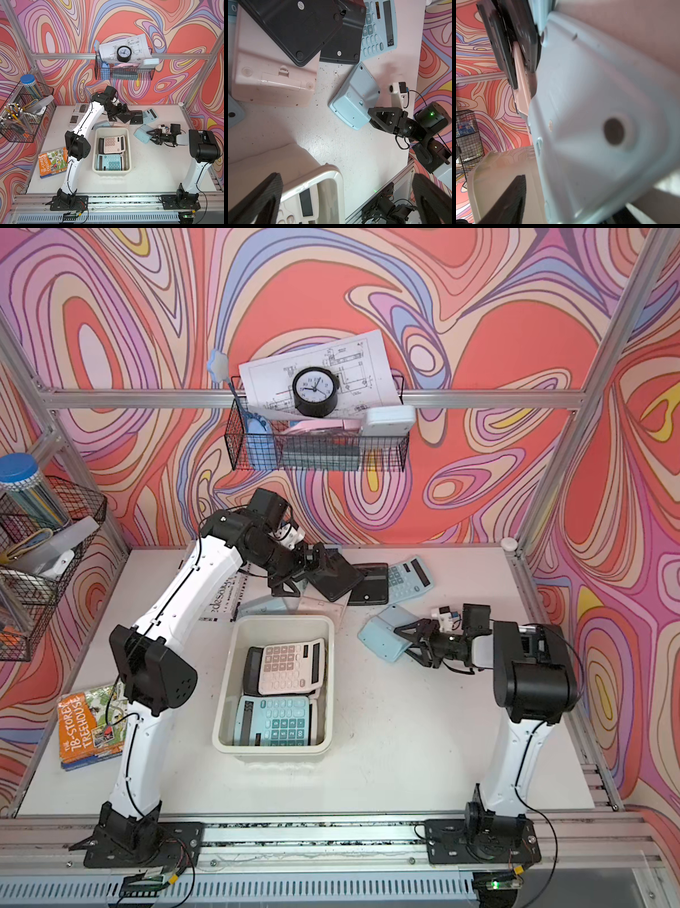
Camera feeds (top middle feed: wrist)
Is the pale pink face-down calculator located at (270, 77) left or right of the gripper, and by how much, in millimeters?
The TCP must translate sideways to align with the pale pink face-down calculator located at (270, 77), by 125 mm to the left.
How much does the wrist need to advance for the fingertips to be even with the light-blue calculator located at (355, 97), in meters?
Looking down the gripper's axis, the fingertips are behind the light-blue calculator located at (355, 97) by 0.24 m.
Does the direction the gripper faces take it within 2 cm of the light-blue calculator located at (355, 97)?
No
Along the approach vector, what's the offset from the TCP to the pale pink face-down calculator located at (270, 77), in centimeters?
For the fingertips to be even with the pale pink face-down calculator located at (270, 77), the arm must advance 13 cm.
